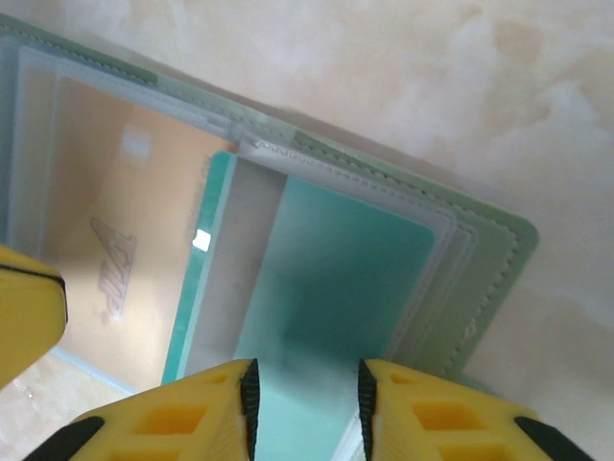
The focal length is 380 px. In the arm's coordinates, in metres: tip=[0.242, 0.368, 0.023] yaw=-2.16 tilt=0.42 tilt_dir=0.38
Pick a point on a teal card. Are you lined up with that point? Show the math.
Teal card: at (345, 259)
Where the gripper would land: (320, 359)
Gap right in the image ≈ 0.006 m
Gap up in the image ≈ 0.028 m
Image right, in the arm's axes = (cos(yaw), sin(yaw)) = (cos(-2.16), sin(-2.16)) = (-0.556, -0.831)
Image up, in the arm's axes = (-sin(yaw), cos(yaw)) = (0.831, -0.556)
Move = gap right × image right + gap up × image up = 0.006 × (-0.556, -0.831) + 0.028 × (0.831, -0.556) = (0.020, -0.021) m
New position = tip + move = (0.242, 0.368) + (0.020, -0.021) = (0.262, 0.347) m
Distance to move = √(0.020² + (-0.021)²) = 0.029 m
Lined up (within 0.02 m)? 0.029 ≥ 0.02, so no
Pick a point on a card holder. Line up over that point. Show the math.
Card holder: at (499, 250)
Where the gripper would land: (320, 359)
Gap right in the image ≈ 0.040 m
Gap up in the image ≈ 0.033 m
Image right, in the arm's axes = (cos(yaw), sin(yaw)) = (cos(-2.16), sin(-2.16)) = (-0.556, -0.831)
Image up, in the arm's axes = (-sin(yaw), cos(yaw)) = (0.831, -0.556)
Move = gap right × image right + gap up × image up = 0.040 × (-0.556, -0.831) + 0.033 × (0.831, -0.556) = (0.005, -0.052) m
New position = tip + move = (0.242, 0.368) + (0.005, -0.052) = (0.247, 0.316) m
Distance to move = √(0.005² + (-0.052)²) = 0.052 m
Already lined up (within 0.02 m)? 0.052 ≥ 0.02, so no
